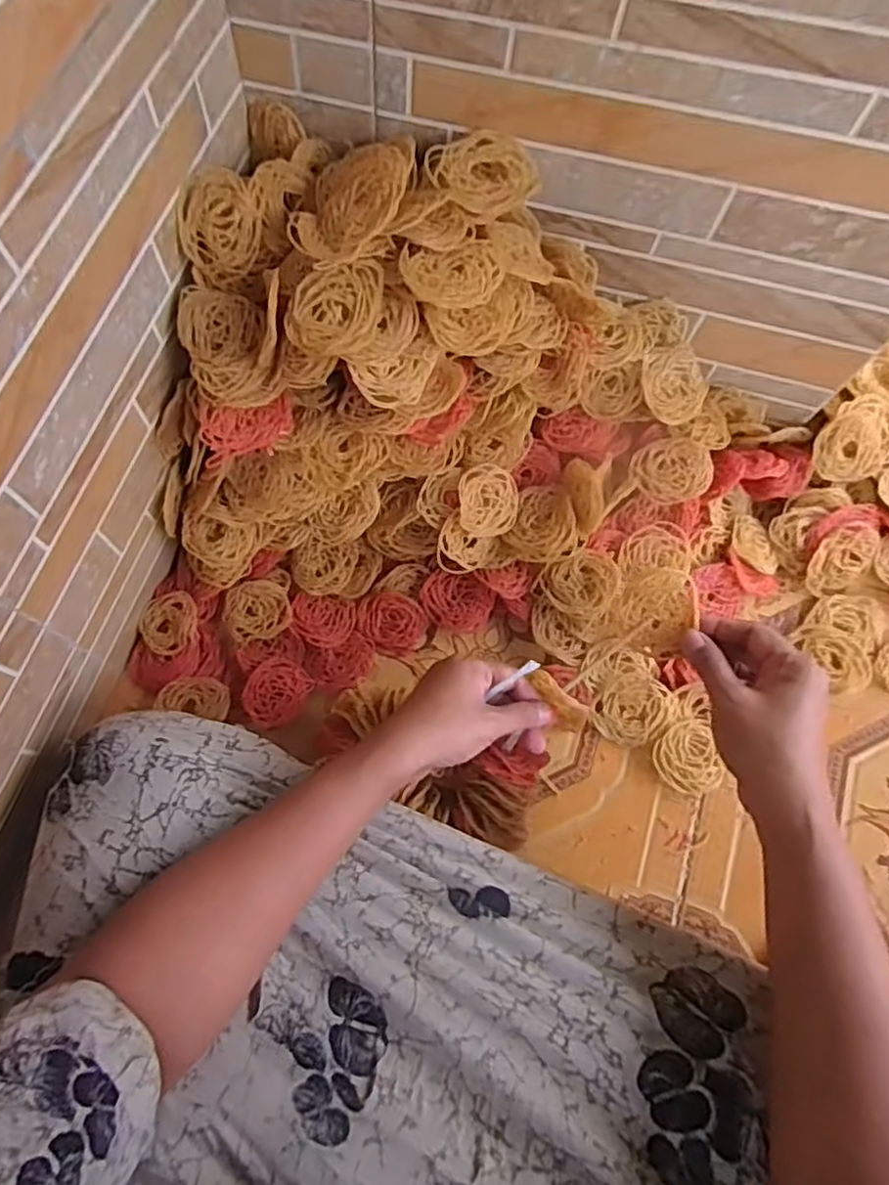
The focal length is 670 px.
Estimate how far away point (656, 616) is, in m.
0.468
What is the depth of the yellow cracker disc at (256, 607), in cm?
58.5
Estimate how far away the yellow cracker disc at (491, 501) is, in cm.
55.9
